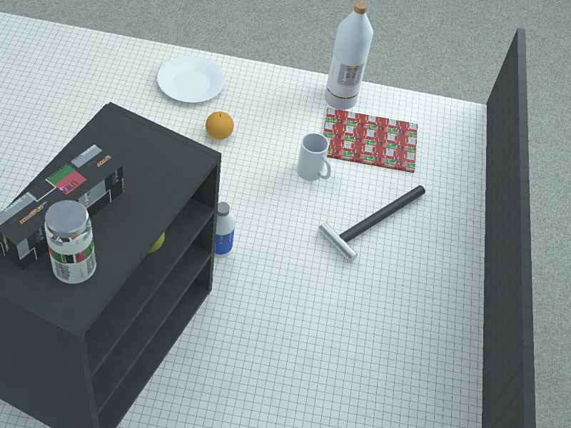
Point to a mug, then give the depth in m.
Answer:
(313, 158), 2.019 m

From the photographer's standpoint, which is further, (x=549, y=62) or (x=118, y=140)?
(x=549, y=62)

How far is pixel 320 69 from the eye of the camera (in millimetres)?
3321

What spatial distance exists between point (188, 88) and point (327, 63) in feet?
3.999

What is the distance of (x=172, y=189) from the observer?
144.8cm

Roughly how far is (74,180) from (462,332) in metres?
0.942

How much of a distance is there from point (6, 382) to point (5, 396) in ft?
0.265

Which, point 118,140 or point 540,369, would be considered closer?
point 118,140

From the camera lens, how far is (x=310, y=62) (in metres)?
3.341

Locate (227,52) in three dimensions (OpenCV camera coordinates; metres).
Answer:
(-0.228, -0.632, 3.324)

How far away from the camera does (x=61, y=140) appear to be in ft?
6.821

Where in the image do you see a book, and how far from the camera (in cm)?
[371,140], 217.9 cm

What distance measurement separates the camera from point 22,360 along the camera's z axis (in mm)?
1445

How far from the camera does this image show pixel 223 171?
81.68 inches

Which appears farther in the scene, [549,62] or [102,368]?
[549,62]

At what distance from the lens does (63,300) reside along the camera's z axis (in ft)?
4.245

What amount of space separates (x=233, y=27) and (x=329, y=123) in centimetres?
136.4

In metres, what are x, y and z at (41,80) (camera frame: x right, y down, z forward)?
(-0.630, -0.344, 2.196)

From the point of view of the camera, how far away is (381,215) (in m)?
2.013
